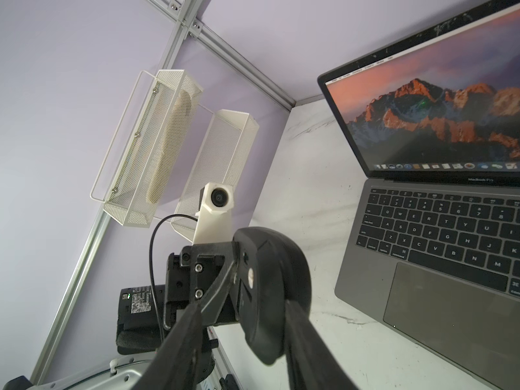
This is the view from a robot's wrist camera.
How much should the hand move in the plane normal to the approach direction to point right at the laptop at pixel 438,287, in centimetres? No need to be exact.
26 cm right, then 15 cm down.
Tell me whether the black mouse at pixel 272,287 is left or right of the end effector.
Right.
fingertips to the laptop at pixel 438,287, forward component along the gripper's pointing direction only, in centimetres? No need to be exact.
14 cm.
